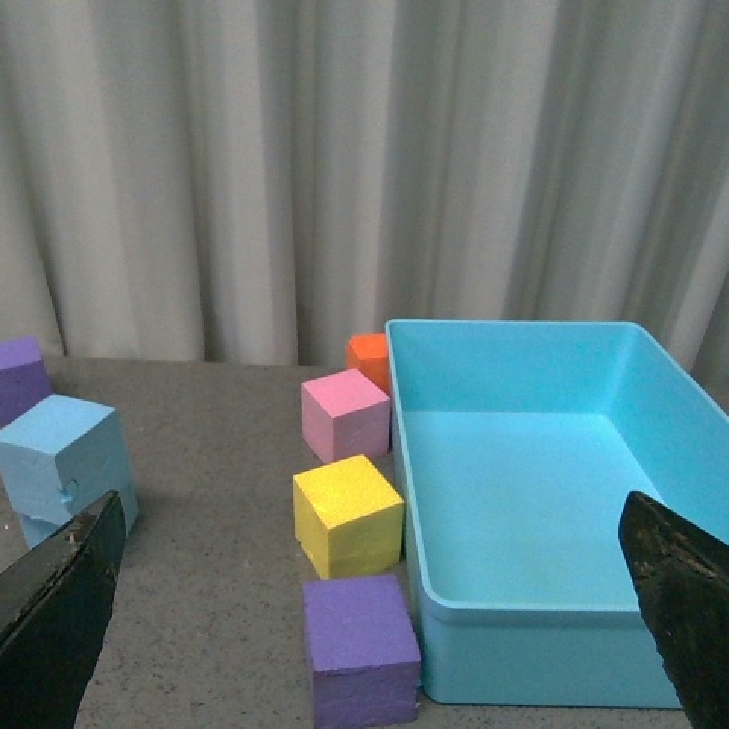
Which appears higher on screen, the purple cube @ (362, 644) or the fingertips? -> In the photo, the fingertips appear higher than the purple cube @ (362, 644).
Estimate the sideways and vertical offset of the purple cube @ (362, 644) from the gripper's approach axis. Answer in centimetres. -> You'd move 1.9 cm right and 21.8 cm down.
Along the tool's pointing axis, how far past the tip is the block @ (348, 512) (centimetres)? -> Roughly 22.7 cm.
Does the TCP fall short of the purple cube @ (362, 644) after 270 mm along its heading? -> no
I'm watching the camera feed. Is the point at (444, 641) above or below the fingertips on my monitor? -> In the picture, the point at (444, 641) is below the fingertips.
